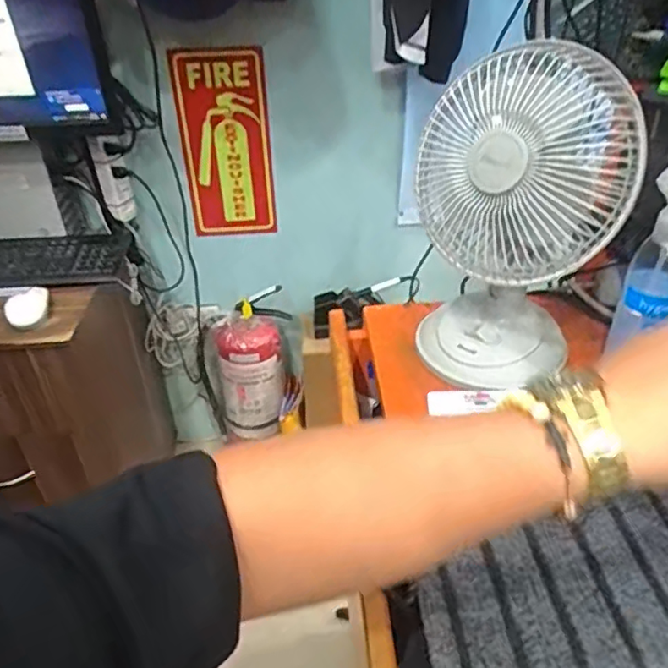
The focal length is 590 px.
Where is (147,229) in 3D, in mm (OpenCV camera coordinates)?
(-396, -222, 1262)

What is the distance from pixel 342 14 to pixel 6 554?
1.05 meters

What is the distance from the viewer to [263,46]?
106.3 centimetres

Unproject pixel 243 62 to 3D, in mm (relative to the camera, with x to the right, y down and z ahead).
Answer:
(-168, -501, 1098)

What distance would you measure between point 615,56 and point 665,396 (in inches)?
14.84

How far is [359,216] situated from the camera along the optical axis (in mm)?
1314

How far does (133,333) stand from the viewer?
132.4cm

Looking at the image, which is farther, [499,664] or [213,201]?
[213,201]

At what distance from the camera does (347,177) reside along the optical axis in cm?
125.8

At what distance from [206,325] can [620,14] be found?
3.316 ft

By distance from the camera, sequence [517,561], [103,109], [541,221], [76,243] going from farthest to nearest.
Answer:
[76,243], [103,109], [541,221], [517,561]

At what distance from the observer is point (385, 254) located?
4.489ft

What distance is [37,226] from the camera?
115.4 cm

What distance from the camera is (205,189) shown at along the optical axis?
4.027 ft

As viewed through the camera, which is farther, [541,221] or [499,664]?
[541,221]

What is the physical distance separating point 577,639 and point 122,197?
109.7cm

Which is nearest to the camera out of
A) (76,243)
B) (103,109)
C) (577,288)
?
(577,288)

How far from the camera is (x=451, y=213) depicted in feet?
1.83

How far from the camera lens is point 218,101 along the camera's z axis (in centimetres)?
113.6

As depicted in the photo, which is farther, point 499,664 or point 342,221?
point 342,221

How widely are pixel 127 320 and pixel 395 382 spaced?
2.767 ft

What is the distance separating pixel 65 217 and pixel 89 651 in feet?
3.58

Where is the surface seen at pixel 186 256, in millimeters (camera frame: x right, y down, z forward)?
(-322, -169, 1296)
